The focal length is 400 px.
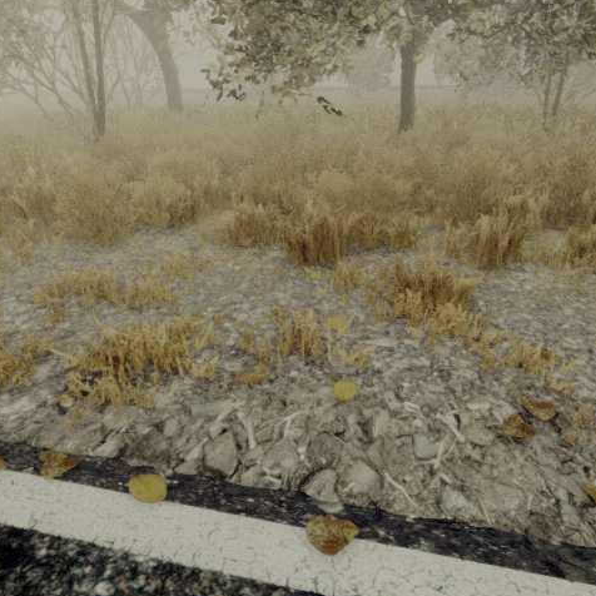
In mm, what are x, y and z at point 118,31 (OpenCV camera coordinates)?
(-5633, -8320, 12118)

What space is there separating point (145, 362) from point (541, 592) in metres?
1.65

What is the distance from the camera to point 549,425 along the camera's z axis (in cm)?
168

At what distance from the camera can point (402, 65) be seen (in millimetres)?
7837

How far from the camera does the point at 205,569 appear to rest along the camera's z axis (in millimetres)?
1002

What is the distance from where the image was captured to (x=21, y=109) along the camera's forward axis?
12575 millimetres

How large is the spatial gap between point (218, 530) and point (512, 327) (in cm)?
193

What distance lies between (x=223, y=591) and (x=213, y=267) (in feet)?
7.41

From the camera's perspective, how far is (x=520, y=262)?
3122mm

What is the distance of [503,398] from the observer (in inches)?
71.3

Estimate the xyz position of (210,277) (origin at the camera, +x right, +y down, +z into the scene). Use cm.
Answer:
(-63, -15, 285)

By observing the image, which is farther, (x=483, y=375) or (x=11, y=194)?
(x=11, y=194)

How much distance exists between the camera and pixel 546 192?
161 inches

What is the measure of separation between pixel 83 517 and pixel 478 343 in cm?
186

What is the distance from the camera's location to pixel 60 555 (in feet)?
3.32

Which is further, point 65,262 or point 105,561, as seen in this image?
point 65,262

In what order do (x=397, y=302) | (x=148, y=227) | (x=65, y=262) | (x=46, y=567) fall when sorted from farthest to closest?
(x=148, y=227)
(x=65, y=262)
(x=397, y=302)
(x=46, y=567)

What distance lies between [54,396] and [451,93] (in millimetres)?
22750

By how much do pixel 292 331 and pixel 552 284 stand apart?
1.84 metres

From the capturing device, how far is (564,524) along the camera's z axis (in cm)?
128

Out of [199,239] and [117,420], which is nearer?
[117,420]

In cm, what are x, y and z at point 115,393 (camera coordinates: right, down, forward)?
(-79, 41, 169)

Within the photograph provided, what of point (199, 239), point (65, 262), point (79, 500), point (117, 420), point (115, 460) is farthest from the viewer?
point (199, 239)
